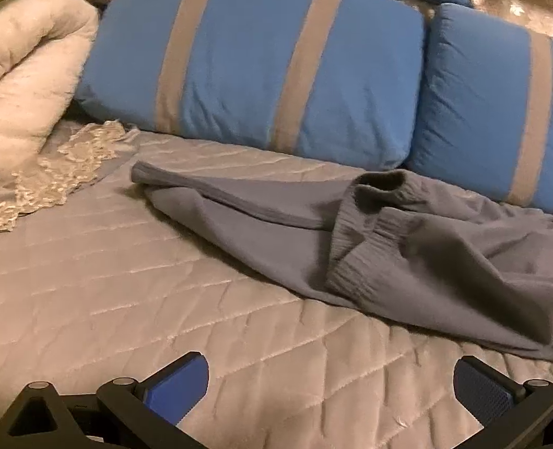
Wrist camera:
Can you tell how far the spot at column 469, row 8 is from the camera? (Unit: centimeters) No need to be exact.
Approx. 55 cm.
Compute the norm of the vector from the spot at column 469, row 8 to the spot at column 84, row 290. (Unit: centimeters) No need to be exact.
Approx. 71 cm.
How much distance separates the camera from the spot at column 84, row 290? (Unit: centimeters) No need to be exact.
Approx. 28 cm.
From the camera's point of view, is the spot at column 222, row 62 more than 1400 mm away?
Nope.
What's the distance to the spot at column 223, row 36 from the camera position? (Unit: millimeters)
Approx. 571 mm.
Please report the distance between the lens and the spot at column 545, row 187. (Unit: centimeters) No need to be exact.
Approx. 53 cm.
